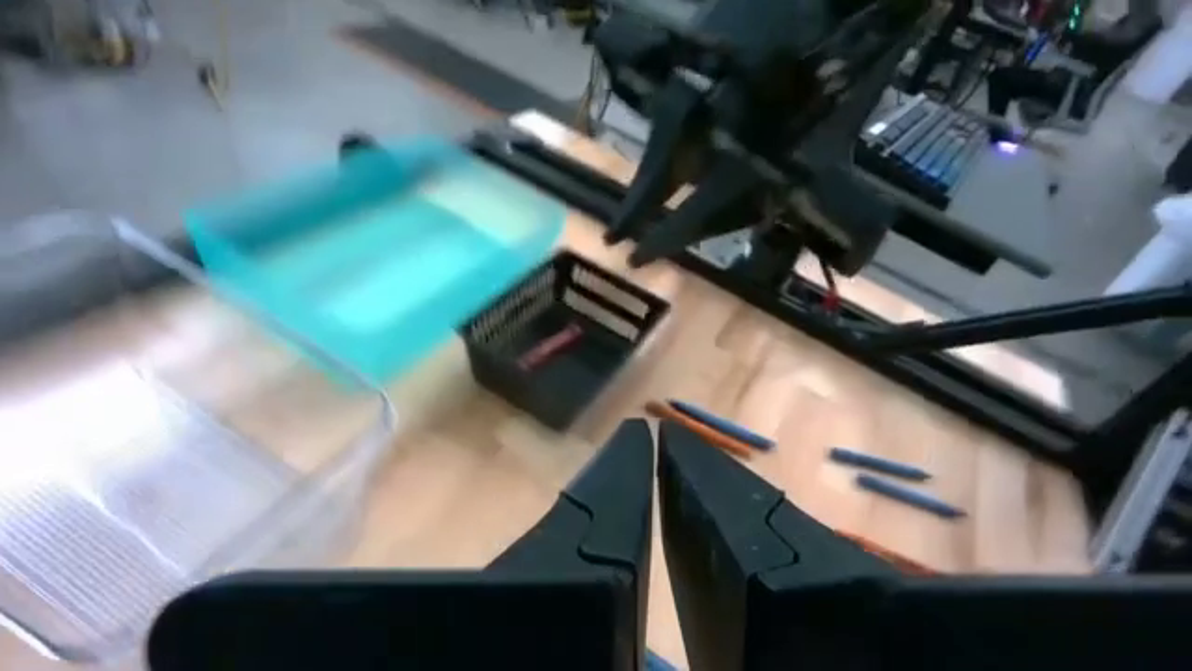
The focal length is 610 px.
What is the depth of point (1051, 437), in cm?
59.0
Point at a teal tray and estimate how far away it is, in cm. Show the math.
Position in the image: (379, 245)
Edges: (255, 306), (557, 203)
Size in the image = √((557 - 255)² + (306 - 203)²) = 319 px
Physical size ≈ 26.6 cm
Distance from the camera = focal length · physical size / size in the image = 610 · 26.6 / 319 = 50.9 cm
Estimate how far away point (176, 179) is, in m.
1.927
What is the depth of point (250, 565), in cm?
32.7
